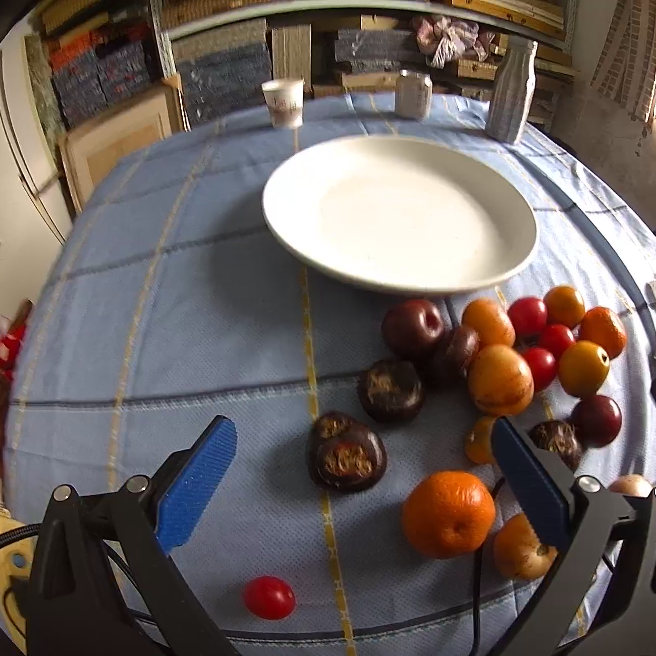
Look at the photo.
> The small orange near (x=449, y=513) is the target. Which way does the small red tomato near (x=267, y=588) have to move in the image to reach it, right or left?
right
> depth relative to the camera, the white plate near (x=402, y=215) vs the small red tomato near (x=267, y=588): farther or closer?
farther
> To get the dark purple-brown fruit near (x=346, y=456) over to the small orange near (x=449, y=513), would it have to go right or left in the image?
right
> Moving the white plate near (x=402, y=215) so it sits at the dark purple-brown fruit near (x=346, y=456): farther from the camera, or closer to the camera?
closer
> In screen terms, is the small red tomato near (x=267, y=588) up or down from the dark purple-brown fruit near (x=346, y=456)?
down
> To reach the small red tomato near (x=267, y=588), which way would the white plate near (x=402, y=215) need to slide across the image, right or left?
left
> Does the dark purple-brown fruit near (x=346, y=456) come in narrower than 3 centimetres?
No
